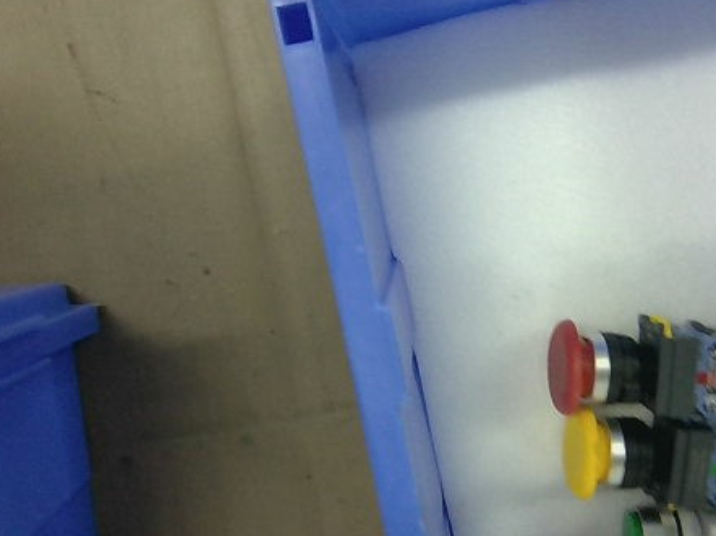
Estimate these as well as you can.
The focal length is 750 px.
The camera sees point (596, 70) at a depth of 0.316 metres.
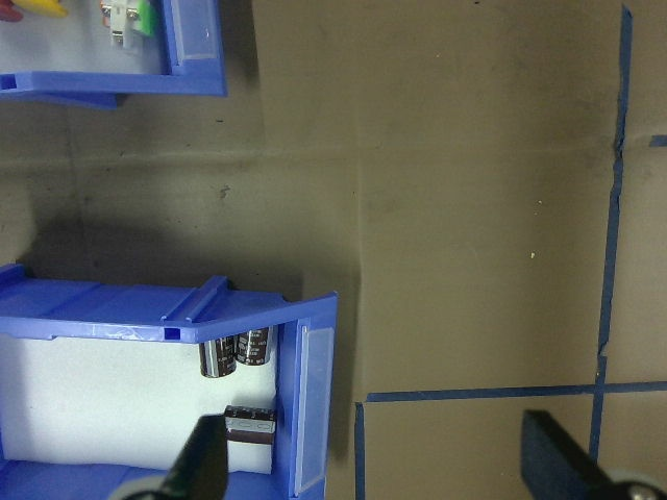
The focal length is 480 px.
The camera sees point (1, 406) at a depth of 0.455 metres.
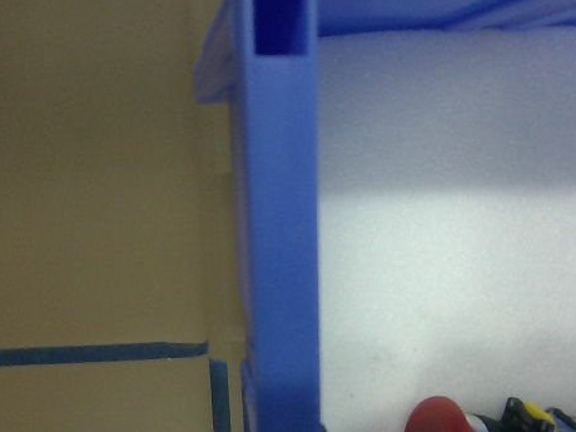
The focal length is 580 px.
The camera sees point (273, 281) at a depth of 0.096 metres.
